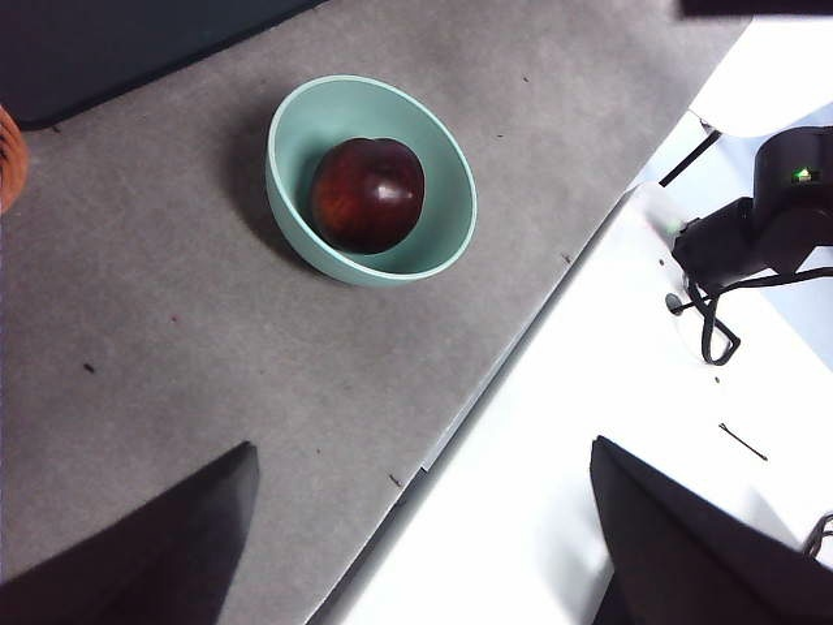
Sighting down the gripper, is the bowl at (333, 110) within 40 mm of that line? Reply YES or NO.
NO.
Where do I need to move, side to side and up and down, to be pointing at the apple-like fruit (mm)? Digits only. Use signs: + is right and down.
[-31, -28]
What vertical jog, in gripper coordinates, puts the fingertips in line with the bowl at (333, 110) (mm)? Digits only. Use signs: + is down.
-61
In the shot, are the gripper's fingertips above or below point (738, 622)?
Above.
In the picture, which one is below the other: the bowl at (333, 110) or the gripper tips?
The gripper tips.
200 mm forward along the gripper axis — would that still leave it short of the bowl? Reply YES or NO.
YES.
